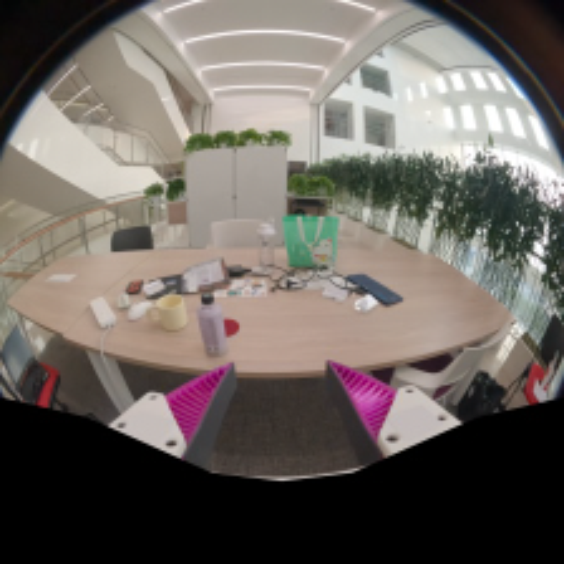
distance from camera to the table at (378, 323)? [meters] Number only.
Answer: 0.692
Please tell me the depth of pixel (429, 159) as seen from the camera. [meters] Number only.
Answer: 2.250
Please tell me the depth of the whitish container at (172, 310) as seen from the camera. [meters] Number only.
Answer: 0.591
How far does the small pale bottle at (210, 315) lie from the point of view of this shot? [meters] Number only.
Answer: 0.487
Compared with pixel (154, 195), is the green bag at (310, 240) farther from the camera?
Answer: No
